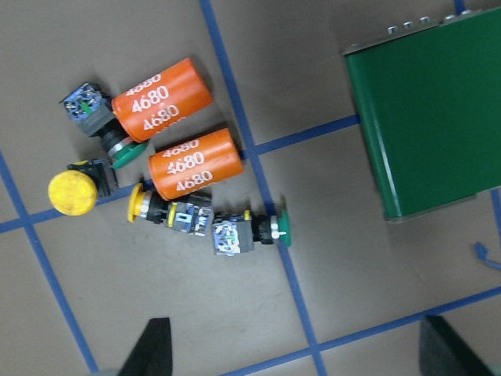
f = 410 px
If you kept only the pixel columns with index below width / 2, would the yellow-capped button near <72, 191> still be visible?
yes
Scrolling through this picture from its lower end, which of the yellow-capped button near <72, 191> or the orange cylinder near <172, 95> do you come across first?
the yellow-capped button
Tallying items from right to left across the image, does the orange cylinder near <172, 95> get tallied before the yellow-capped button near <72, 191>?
yes
